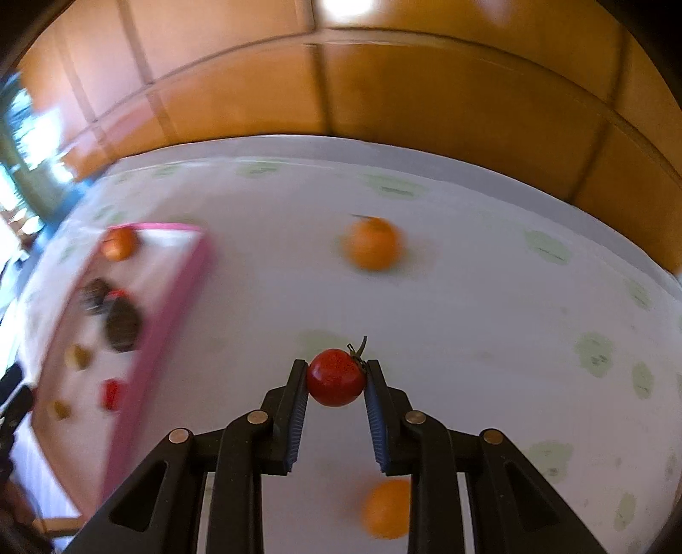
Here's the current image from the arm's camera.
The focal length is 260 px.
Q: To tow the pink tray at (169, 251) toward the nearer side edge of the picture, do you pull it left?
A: yes
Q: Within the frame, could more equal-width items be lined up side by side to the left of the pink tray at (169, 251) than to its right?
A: no
